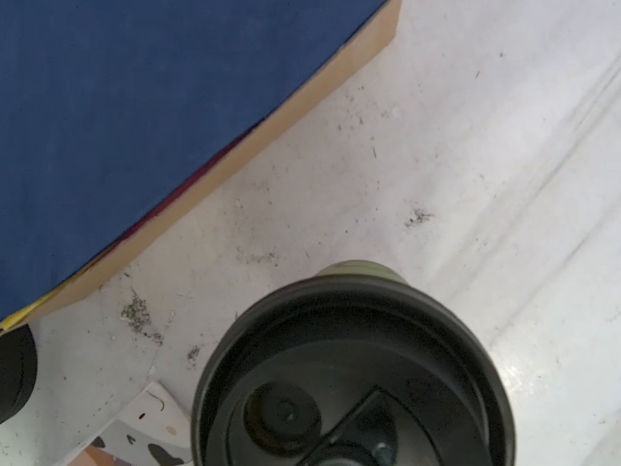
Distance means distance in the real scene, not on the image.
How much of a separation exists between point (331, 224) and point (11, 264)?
0.449 ft

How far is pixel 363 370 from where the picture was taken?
90mm

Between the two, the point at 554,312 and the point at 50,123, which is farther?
the point at 554,312

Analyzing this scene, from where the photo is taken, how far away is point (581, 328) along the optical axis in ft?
0.672

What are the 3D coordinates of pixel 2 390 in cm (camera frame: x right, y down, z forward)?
(-16.0, 7.8, 22.6)

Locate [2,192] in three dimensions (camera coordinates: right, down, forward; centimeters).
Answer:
(-12.0, -1.4, 17.8)

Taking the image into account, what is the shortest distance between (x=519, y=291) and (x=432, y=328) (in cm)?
13.5

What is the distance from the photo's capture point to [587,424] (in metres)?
0.209

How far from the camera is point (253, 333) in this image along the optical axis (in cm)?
10.4

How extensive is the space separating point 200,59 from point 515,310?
176 millimetres

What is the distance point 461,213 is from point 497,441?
0.127 m

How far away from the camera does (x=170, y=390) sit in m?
0.239

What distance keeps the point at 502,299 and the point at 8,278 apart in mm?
220

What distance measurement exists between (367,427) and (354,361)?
0.050ft

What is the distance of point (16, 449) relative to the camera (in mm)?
256

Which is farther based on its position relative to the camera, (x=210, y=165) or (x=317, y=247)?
(x=317, y=247)

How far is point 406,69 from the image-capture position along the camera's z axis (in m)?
0.205

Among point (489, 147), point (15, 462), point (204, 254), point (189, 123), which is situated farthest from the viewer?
point (15, 462)

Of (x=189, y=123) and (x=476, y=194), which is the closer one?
(x=189, y=123)

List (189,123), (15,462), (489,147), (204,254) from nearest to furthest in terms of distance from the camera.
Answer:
(189,123) → (489,147) → (204,254) → (15,462)

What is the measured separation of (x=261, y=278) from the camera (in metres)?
0.224

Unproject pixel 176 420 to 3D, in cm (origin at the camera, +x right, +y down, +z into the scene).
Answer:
(-6.9, 9.2, 21.9)

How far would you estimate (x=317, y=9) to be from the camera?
158 millimetres
